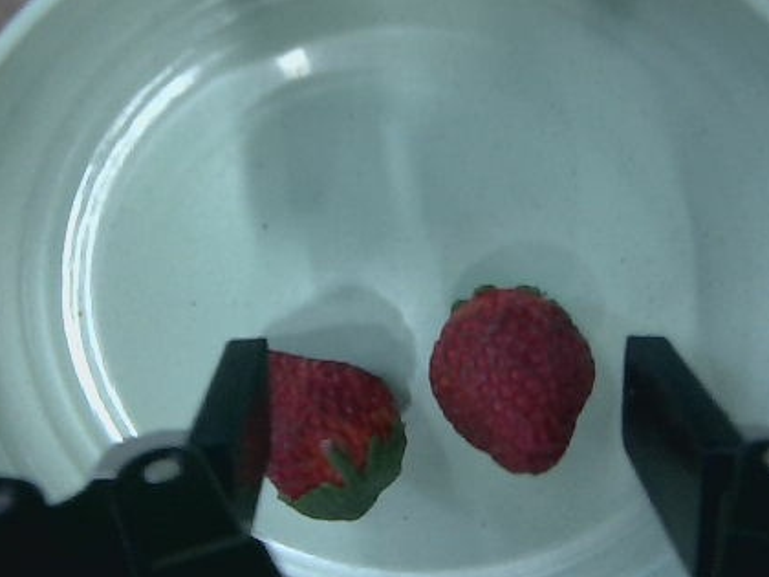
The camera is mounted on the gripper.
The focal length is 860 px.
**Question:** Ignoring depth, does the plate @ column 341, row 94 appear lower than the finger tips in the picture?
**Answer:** no

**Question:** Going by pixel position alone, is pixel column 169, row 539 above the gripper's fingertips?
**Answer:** no

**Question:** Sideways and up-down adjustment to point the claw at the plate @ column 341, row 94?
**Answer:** left 2.1cm, up 5.1cm

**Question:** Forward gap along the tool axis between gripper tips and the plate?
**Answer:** 1.8cm

